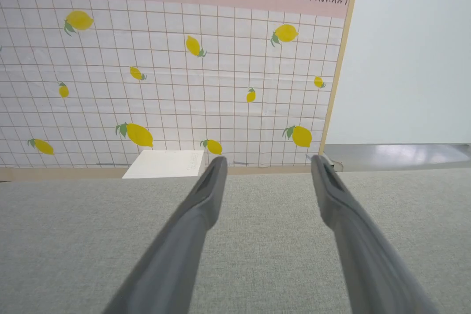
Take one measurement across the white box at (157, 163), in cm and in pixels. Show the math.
True size ≈ 22.9 cm
Endpoints: (131, 164), (202, 162)
Apparent size = sqrt((202 - 131)^2 + (164 - 162)^2) = 71 px
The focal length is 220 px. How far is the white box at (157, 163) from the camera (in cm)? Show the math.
Depth = focal length * true size / apparent size = 220 * 22.9 / 71 = 71.0 cm
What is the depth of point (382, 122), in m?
1.05
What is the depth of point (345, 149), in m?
1.12
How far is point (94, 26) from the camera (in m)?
0.59
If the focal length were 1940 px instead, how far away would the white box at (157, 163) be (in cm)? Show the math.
Depth = focal length * true size / apparent size = 1940 * 22.9 / 71 = 625.7 cm
